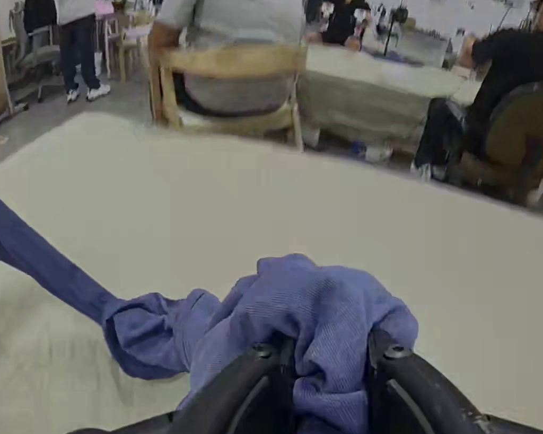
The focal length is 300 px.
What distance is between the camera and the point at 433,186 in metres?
0.660

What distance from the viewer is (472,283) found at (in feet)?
1.394

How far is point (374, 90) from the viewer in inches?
56.95

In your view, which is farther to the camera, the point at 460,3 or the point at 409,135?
the point at 460,3

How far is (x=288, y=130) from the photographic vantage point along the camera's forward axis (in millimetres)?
1254

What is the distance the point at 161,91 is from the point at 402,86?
1203mm

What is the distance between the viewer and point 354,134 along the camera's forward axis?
5.395 ft

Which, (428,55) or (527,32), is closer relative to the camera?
(527,32)

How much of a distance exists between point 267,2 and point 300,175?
21.17 inches

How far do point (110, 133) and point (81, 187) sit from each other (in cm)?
27.8

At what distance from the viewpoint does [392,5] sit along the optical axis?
448.9cm

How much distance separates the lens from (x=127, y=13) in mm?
2712

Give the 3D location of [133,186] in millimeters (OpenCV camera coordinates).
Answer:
(-299, -61, 615)

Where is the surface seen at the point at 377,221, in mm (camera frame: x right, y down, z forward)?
(202, 10, 551)

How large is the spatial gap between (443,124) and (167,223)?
125.1 centimetres

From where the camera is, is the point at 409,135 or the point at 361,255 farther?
the point at 409,135

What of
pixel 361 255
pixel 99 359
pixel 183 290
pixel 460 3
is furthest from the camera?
pixel 460 3

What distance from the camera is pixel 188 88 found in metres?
0.901

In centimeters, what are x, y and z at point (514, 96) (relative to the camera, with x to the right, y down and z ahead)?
(76.5, -39.8, 69.5)

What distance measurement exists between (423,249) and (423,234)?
0.046 m

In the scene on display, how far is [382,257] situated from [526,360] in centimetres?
29.7

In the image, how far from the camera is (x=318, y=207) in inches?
22.98

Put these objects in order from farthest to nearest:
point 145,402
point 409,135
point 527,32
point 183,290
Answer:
1. point 409,135
2. point 527,32
3. point 183,290
4. point 145,402
